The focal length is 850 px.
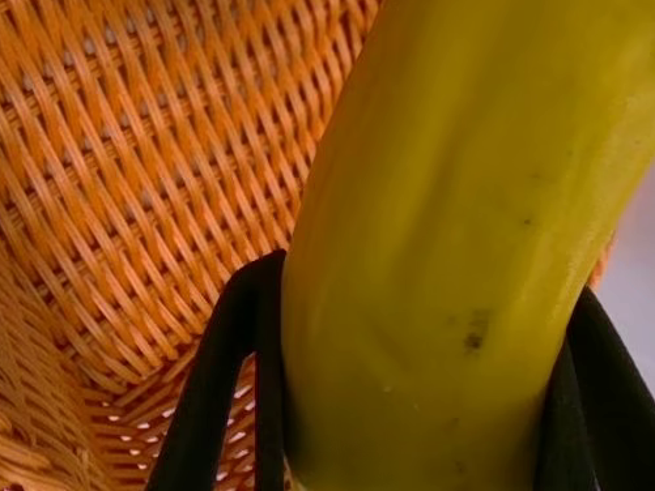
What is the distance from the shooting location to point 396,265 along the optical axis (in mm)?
89

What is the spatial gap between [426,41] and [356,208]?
1.8cm

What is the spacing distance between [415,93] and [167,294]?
0.178m

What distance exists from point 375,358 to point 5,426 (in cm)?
6.5

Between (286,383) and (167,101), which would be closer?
(286,383)

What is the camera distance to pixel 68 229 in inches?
8.59

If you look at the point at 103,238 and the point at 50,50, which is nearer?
the point at 50,50

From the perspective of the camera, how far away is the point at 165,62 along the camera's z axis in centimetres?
21.8

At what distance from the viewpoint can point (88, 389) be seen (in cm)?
23.9

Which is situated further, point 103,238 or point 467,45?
point 103,238

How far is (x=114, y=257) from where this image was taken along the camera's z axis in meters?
0.231

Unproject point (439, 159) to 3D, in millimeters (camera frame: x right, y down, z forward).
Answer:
(11, -8, 84)

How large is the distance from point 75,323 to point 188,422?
5.86 inches

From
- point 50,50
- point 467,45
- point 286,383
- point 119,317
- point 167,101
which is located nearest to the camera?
point 467,45

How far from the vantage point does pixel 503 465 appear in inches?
3.93

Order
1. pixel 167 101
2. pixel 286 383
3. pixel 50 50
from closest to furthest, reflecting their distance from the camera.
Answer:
pixel 286 383, pixel 50 50, pixel 167 101

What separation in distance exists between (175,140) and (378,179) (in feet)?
0.500

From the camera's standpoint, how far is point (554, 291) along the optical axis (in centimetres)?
9.0

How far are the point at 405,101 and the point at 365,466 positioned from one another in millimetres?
45

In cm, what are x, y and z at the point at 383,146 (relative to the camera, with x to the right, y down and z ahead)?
(0.6, -1.0, 8.7)

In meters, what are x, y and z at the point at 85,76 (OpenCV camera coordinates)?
(-0.057, -0.039, 0.202)

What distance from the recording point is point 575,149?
0.082 meters

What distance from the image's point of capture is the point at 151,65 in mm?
215
